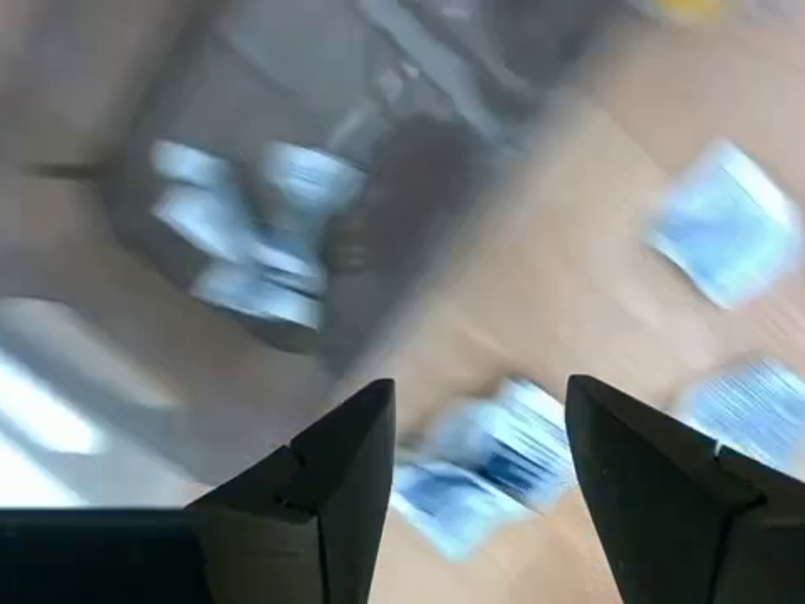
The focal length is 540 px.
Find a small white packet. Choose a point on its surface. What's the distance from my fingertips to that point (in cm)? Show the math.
Where the fingertips would meet: pixel (477, 397), depth: about 10.9 cm
Small white packet: pixel (728, 234), depth: about 20.5 cm
Forward = object depth - fingertip depth = 20.5 - 10.9 = 9.6 cm
Right of the fingertips: about 10.5 cm
Down from the fingertips: about -4.6 cm
Total distance = sqrt(forward^2 + right^2 + down^2) = sqrt(9.6^2 + 10.5^2 + (-4.6)^2) = 15.0 cm
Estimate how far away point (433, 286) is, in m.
0.219
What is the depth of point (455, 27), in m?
0.194
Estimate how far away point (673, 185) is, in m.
0.205
